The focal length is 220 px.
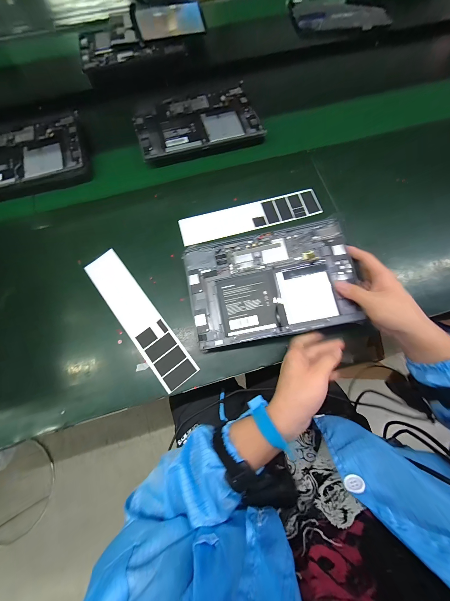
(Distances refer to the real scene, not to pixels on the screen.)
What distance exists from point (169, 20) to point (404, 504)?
1311mm

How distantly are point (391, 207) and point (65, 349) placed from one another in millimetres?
852

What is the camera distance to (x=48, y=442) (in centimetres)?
94.5

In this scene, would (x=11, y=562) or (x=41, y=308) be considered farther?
(x=11, y=562)

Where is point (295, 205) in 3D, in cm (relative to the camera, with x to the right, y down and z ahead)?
(13.7, -18.4, 43.7)

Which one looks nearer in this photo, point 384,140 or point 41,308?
point 384,140

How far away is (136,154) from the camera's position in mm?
454

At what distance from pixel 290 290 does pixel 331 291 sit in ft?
0.20

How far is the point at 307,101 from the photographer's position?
74.8 centimetres

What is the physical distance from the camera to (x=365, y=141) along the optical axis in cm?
47.2

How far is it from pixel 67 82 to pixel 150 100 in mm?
694

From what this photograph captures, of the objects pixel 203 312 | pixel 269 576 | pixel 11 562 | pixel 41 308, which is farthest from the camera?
pixel 11 562

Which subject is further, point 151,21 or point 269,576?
point 151,21

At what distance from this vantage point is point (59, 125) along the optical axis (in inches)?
18.97

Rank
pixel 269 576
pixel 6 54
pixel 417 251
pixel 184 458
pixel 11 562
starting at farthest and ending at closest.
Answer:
pixel 11 562 > pixel 6 54 > pixel 417 251 > pixel 184 458 > pixel 269 576

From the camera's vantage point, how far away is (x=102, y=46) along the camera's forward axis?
56.4cm

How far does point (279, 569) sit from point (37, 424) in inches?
14.19

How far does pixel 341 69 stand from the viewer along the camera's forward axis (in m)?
0.68

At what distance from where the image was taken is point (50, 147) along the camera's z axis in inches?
18.38

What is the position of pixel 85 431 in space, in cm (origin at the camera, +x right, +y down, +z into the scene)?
(-59.4, 55.6, 95.3)

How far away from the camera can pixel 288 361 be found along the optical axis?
0.30m

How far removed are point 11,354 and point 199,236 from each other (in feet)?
1.47

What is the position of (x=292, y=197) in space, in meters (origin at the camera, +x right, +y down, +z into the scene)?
(0.132, -0.203, 0.442)
